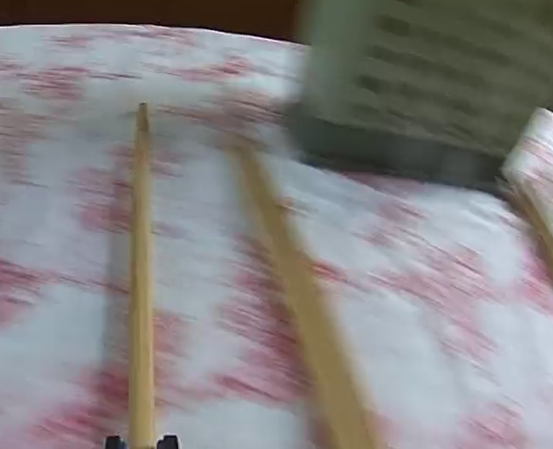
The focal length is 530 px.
more distant: the wooden chopstick at (141, 283) or the grey-green perforated utensil holder at (441, 44) - The grey-green perforated utensil holder.
range the wooden chopstick at (141, 283) to the grey-green perforated utensil holder at (441, 44) - 6 inches.
nearer item, the point at (262, 231) vs the point at (129, 299) - The point at (129, 299).
